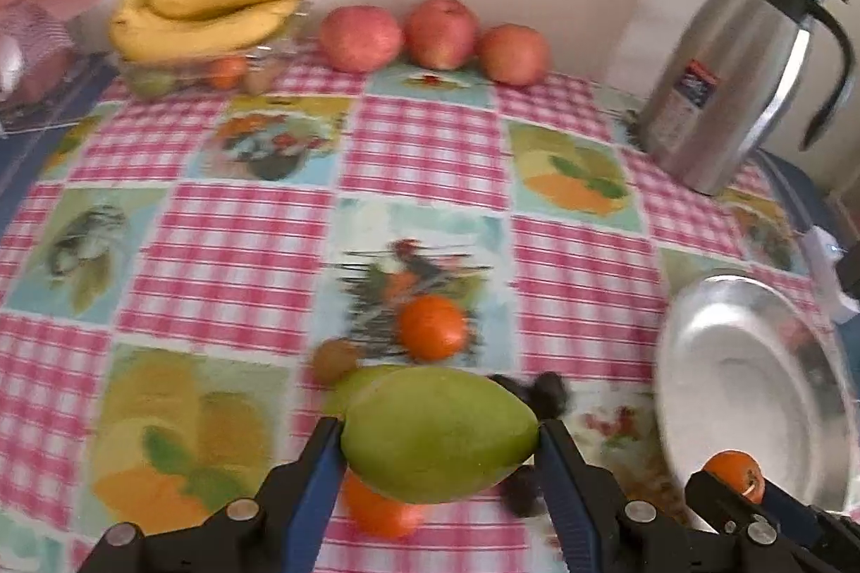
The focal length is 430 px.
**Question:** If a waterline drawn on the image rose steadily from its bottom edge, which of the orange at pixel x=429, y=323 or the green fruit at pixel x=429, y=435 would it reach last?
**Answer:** The orange

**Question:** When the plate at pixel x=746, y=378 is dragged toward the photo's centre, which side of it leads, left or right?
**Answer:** Left

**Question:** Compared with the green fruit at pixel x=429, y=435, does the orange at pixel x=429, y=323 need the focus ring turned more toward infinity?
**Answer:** Yes

